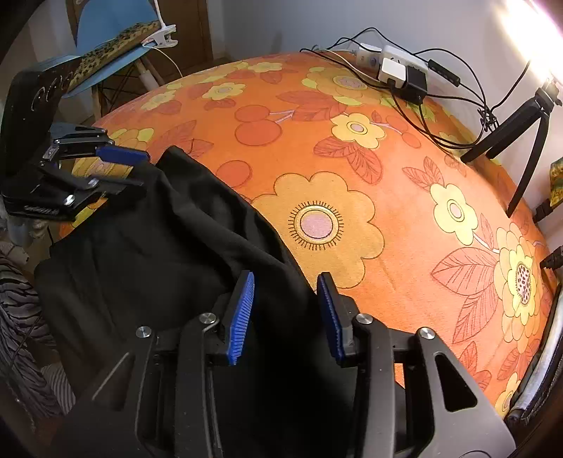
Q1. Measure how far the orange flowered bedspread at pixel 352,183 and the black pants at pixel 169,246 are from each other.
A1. 16.2 cm

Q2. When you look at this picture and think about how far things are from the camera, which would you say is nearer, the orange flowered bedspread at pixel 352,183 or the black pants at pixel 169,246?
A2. the black pants

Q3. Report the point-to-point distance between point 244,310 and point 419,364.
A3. 7.4 cm

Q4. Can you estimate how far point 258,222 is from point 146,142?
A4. 20.2 cm

